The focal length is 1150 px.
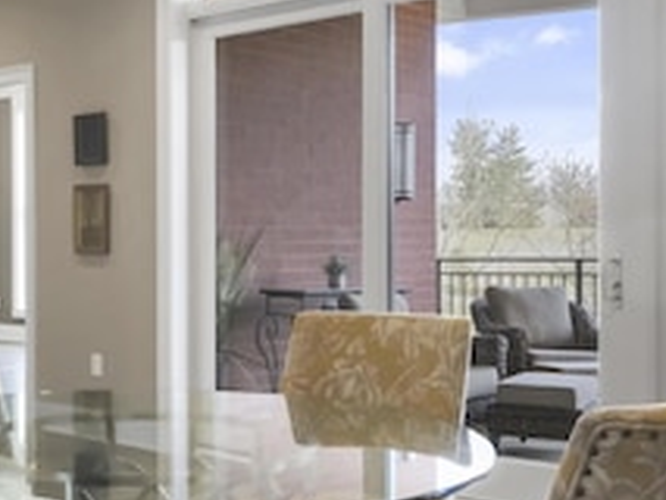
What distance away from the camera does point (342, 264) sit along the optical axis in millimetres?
4921

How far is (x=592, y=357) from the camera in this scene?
421 cm

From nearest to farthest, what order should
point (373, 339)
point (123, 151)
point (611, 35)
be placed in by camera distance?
point (373, 339) < point (611, 35) < point (123, 151)

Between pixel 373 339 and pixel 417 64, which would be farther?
pixel 417 64

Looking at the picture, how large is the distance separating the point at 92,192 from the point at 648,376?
9.11 feet

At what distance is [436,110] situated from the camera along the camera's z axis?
4.64 m

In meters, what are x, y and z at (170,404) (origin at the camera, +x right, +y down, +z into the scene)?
(-0.40, 0.38, 2.76)

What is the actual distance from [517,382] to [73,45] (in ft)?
9.13

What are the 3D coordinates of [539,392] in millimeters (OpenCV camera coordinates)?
(746, 529, 4374)

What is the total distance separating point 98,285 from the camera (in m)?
5.54

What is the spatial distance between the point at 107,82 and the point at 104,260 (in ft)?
2.85

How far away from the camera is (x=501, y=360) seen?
14.5 ft

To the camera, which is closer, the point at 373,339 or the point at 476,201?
the point at 373,339

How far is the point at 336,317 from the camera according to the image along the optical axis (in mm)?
3010

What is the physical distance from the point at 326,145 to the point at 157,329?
3.83ft

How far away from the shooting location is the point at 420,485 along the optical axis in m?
1.88

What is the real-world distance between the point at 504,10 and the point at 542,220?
0.80m

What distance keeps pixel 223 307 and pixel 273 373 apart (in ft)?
1.25

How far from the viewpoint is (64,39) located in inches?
224

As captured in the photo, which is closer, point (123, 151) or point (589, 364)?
point (589, 364)

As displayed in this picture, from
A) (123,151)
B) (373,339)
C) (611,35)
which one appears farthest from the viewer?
(123,151)

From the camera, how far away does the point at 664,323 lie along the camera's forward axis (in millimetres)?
4024

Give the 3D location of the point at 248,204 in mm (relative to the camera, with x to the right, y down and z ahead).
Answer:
(-392, -205, 5229)
